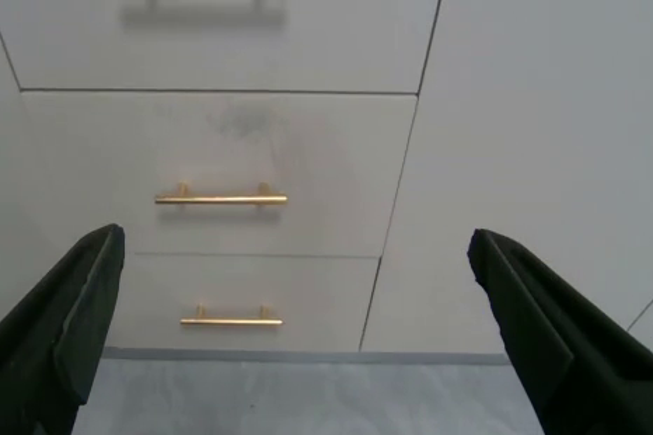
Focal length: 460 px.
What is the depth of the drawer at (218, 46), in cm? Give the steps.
Actual size ≈ 40.2 cm
Edges: (6, 46), (426, 46)
Apparent size = 426 − 6 = 420 px
Distance = focal length × actual size / apparent size = 460 × 40.2 / 420 = 44.0 cm
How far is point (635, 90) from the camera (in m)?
0.465
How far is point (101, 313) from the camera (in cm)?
11.0
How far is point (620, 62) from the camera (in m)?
0.444
